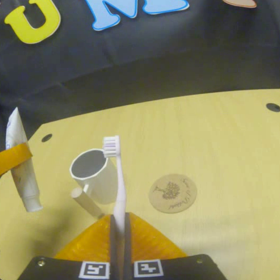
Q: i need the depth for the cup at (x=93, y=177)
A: approx. 25.9 centimetres
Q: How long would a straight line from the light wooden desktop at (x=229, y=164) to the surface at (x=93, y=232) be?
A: approx. 32.5 centimetres
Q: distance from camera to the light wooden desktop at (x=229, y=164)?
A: approx. 33.2 centimetres
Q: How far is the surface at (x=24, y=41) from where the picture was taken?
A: approx. 53.4 centimetres
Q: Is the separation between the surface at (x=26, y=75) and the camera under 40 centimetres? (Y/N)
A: N
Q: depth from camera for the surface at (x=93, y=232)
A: approx. 10.6 centimetres
